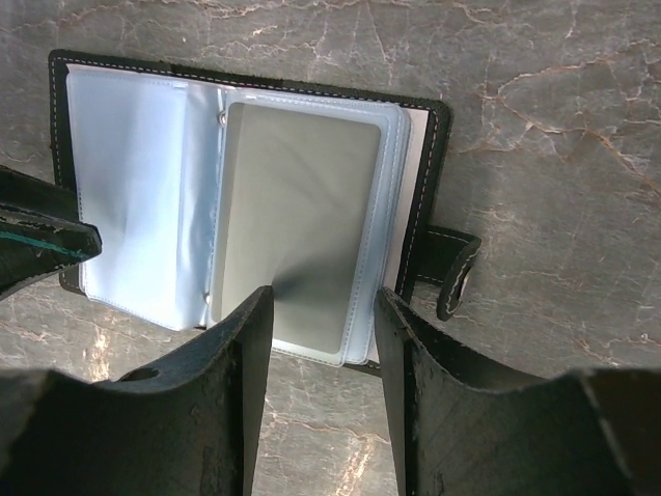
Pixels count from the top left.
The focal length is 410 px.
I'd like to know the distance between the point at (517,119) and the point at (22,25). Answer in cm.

about 19.7 cm

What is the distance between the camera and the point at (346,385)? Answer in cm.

about 16.9 cm

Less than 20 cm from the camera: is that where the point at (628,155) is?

yes

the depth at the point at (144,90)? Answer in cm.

about 15.1 cm

